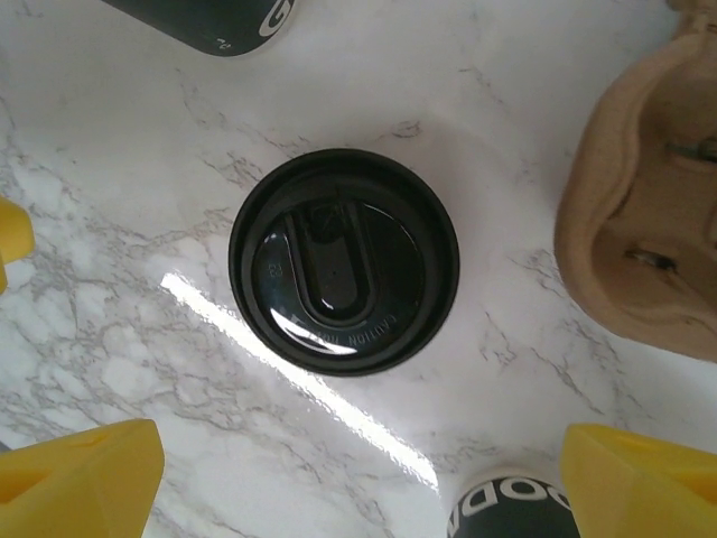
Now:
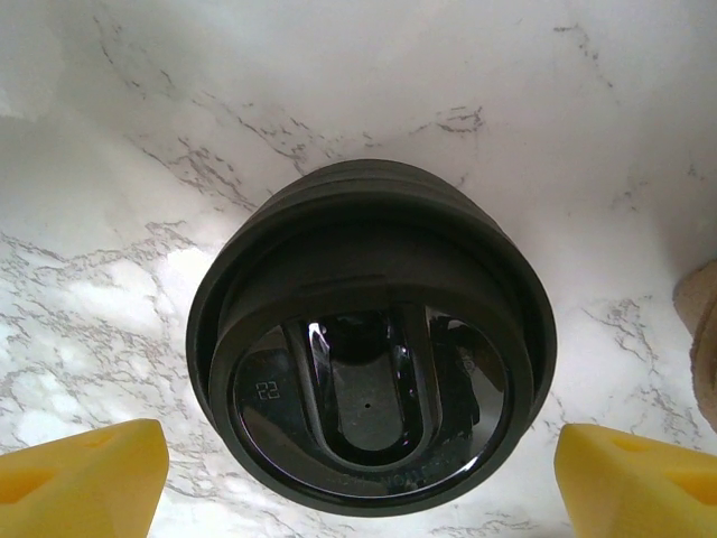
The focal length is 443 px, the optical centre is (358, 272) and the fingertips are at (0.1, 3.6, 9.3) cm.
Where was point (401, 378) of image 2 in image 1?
[353, 251]
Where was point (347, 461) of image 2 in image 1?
[324, 316]
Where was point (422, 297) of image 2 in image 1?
[359, 193]
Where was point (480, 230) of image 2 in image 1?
[404, 176]
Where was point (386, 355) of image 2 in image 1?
[343, 237]
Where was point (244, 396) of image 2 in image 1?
[261, 272]
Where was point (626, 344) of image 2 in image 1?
[546, 284]
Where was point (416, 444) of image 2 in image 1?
[367, 300]
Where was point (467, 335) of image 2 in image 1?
[390, 223]
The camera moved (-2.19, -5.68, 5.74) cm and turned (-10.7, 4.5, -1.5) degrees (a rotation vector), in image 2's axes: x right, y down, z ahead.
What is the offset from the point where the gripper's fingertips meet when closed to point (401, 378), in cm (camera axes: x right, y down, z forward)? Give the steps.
Match in image 1: (353, 251)
Lens distortion: small
Corrected for the turn = (353, 251) rotated by (10.7, -4.5, 1.5) degrees = (319, 165)
Disparity in y = 165 - 378 = -213 px
Pixels from centre = 165 - 272 = -107 px
Depth = (focal length × move down - pixels from centre × move ahead) / disparity = (443 × (-5.68) - (-107) × 5.74) / (-213) = (-2516.24 - (-614.18)) / (-213) = -1902.06 / (-213) = 8.9 cm
Right of the camera = (x - centre x) × depth / focal length = (401 - 358) × 8.9 / 443 = 0.9 cm
Down from the camera = (y - centre y) × depth / focal length = (378 - 272) × 8.9 / 443 = 2.1 cm
From the fingertips = (right, down, depth) - fingertips = (0.9, 2.1, 8.9) - (0.1, 3.6, 9.3) = (0.8, -1.5, -0.4) cm
Between the fingers? maybe
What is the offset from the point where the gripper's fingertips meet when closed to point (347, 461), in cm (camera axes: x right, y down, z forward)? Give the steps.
Match in image 1: (324, 316)
Lens distortion: small
Corrected for the turn = (324, 316) rotated by (10.7, -4.5, 1.5) degrees = (289, 232)
Disparity in y = 232 - 461 = -229 px
Pixels from centre = 232 - 272 = -40 px
Depth = (focal length × move down - pixels from centre × move ahead) / disparity = (443 × (-5.68) - (-40) × 5.74) / (-229) = (-2516.24 - (-229.6)) / (-229) = -2286.64 / (-229) = 10.0 cm
Right of the camera = (x - centre x) × depth / focal length = (347 - 358) × 10.0 / 443 = -0.2 cm
Down from the camera = (y - centre y) × depth / focal length = (461 - 272) × 10.0 / 443 = 4.3 cm
From the fingertips = (right, down, depth) - fingertips = (-0.2, 4.3, 10.0) - (0.1, 3.6, 9.3) = (-0.3, 0.7, 0.7) cm
Between the fingers? yes
